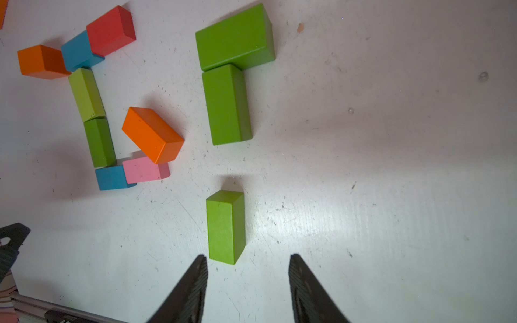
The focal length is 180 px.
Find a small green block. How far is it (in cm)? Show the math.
Location: (81, 79)
Edge pixels: (74, 98), (98, 90)
Size in the image = √((98 − 74)² + (98 − 90)²) = 25 px
Actual size ≈ 3.3 cm
Distance = focal length × actual size / size in the image = 180 × 3.3 / 25 = 23.8 cm
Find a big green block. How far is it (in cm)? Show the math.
Location: (223, 80)
Edge pixels: (207, 107), (247, 100)
Size in the image = √((247 − 207)² + (107 − 100)²) = 41 px
Actual size ≈ 3.7 cm
Distance = focal length × actual size / size in the image = 180 × 3.7 / 41 = 16.2 cm
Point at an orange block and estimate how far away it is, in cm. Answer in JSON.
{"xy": [144, 127], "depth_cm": 19.3}
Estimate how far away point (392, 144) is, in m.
0.143
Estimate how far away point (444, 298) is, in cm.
14.7
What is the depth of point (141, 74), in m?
0.220
